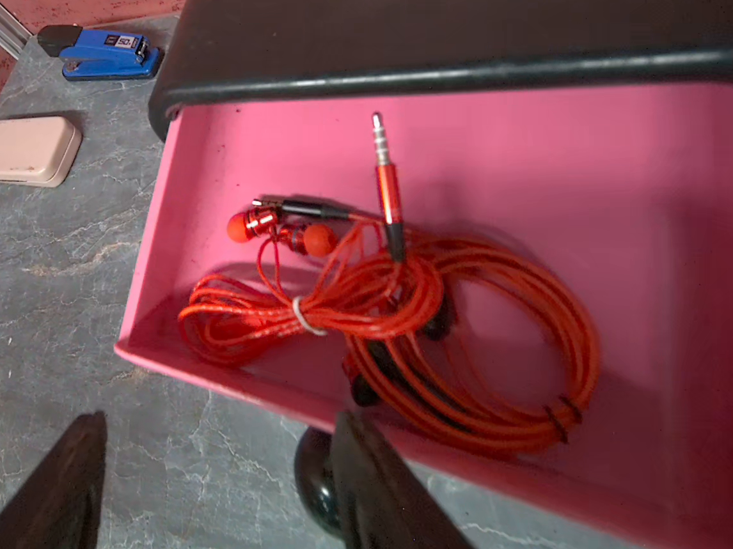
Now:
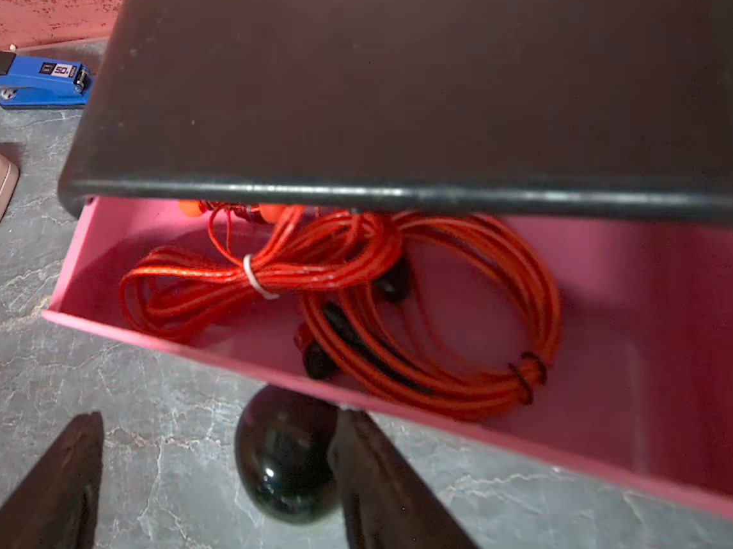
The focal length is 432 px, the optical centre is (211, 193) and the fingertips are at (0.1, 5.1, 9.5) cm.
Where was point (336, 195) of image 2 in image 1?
[401, 81]
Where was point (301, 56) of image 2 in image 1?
out of view
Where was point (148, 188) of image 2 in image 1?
[234, 90]
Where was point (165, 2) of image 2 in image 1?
out of view
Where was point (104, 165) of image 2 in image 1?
[195, 75]
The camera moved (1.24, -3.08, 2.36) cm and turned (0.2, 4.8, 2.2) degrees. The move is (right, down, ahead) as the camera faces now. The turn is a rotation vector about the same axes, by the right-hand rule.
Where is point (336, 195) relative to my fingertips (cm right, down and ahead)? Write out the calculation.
In image 1: (401, 81)
Lens distortion: small, but non-square pixels can throw off triangulation
Estimated depth ≈ 10.0 cm
Right of the camera = (x − centre x) × depth / focal length = (336 − 211) × 10.0 / 432 = 2.9 cm
Down from the camera = (y − centre y) × depth / focal length = (195 − 193) × 10.0 / 432 = 0.0 cm
From the fingertips = (right, down, depth) − fingertips = (2.9, 0.0, 10.0) − (0.1, 5.1, 9.5) = (2.8, -5.1, 0.5) cm
Would closing now pinch that exact spot? no
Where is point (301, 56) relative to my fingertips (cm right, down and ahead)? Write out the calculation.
In image 1: out of view, so can't triangulate
Estimated depth ≈ 11.8 cm
Right of the camera ≈ 2.4 cm
Down from the camera ≈ -3.5 cm
From the fingertips = (right, down, depth) − fingertips = (2.4, -3.5, 11.8) − (0.1, 5.1, 9.5) = (2.3, -8.6, 2.3) cm
Would closing now pinch that exact spot? no
